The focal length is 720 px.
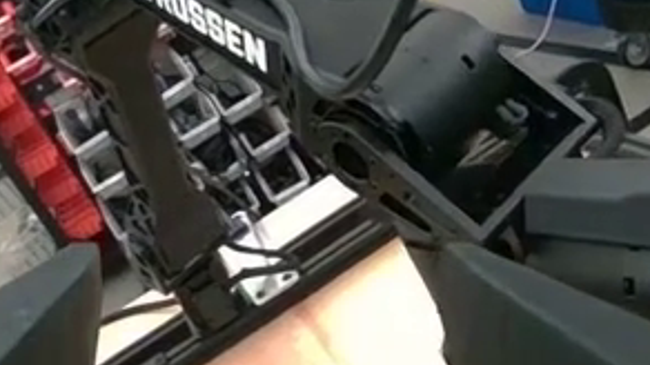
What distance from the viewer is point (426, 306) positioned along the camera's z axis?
2.075 ft

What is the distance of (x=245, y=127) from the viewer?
93.80 inches

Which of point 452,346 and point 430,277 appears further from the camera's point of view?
point 430,277

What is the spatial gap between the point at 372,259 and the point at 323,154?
43.2 centimetres

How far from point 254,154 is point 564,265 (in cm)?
211.9

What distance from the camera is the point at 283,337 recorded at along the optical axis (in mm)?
674

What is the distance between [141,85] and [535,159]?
28.5 centimetres

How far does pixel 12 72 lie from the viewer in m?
2.314

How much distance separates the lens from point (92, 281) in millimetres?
95

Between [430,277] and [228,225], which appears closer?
[430,277]

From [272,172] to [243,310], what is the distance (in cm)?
174.4

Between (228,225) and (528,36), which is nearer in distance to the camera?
(228,225)

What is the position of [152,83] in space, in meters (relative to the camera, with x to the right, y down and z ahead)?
(-0.120, -0.068, 0.483)

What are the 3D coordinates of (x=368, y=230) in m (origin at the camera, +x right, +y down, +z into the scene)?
(0.039, 0.046, 0.727)

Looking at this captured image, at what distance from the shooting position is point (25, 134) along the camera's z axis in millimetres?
2481

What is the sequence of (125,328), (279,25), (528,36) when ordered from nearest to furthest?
1. (279,25)
2. (125,328)
3. (528,36)

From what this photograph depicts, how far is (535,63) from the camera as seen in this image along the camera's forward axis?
8.791 ft

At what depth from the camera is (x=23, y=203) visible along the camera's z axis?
260.7 centimetres

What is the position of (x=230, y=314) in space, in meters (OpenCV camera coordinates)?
(-0.093, 0.127, 0.690)

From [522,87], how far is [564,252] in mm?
68

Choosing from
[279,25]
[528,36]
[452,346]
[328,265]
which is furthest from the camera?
[528,36]

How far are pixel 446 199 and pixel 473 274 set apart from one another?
17.2cm

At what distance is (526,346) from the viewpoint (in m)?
0.088
